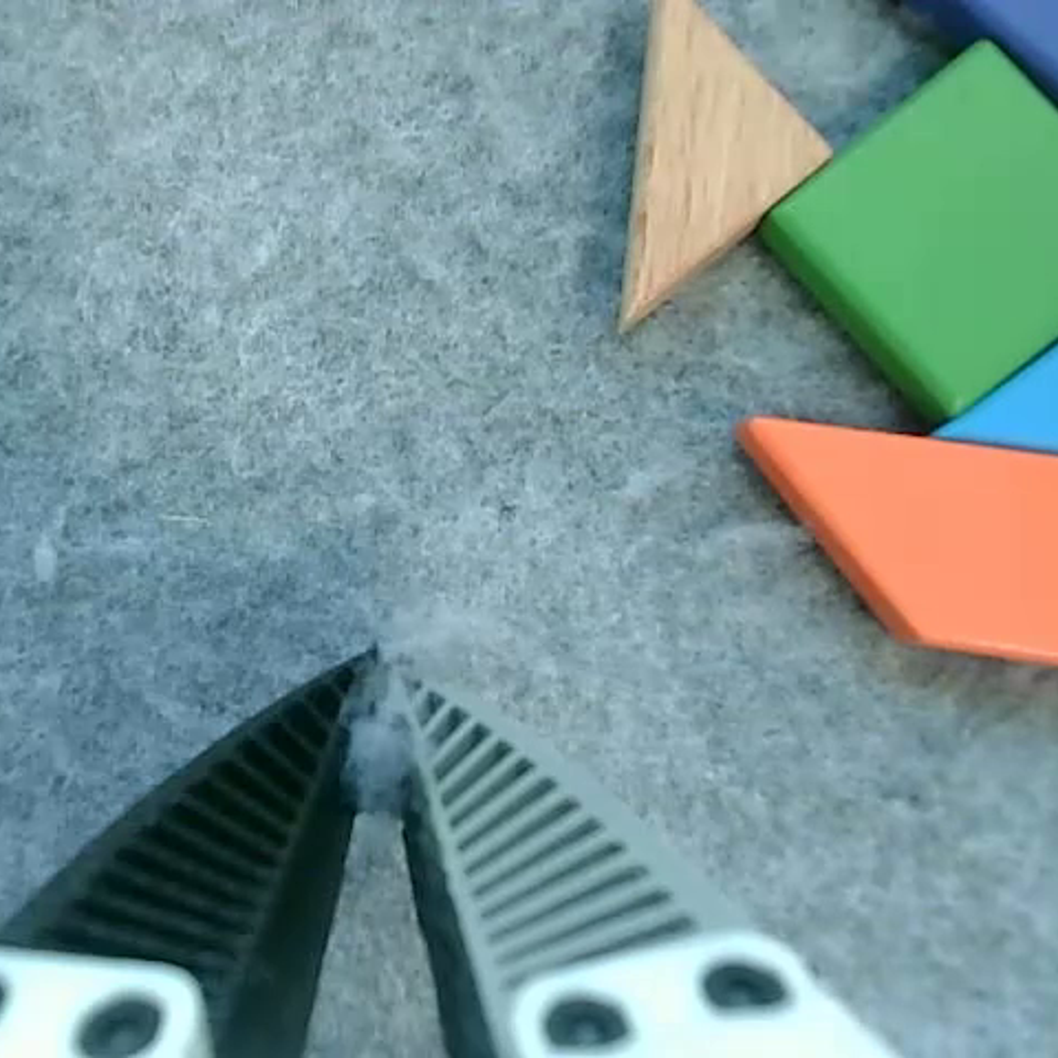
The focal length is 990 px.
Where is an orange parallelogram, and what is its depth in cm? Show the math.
Pixel: (962, 541)
Edges: (913, 641), (940, 442)
Size in pixels = sqrt((940 - 913)^2 + (641 - 442)^2) = 201 px
Physical size: about 2.4 cm
Depth = focal length * physical size / size in pixels = 990 * 2.4 / 201 = 11.8 cm
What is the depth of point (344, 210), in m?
0.140
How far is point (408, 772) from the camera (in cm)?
11.0
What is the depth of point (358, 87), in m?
0.142
